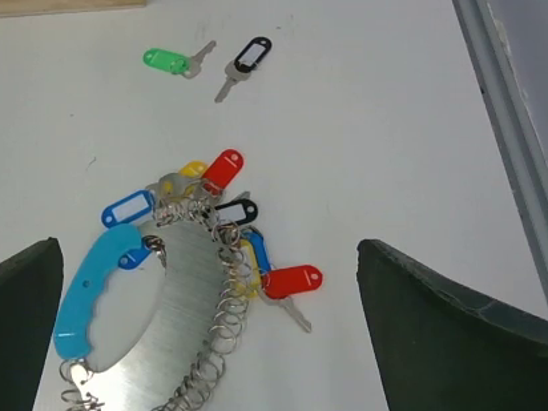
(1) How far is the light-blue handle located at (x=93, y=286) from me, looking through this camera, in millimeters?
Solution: 403
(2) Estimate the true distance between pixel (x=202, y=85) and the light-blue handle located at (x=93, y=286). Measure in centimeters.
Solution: 21.6
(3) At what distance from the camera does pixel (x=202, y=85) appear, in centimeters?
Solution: 49.5
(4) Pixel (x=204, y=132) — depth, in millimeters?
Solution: 473
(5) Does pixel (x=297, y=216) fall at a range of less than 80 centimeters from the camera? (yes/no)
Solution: yes
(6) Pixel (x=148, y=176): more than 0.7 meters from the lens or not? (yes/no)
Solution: no
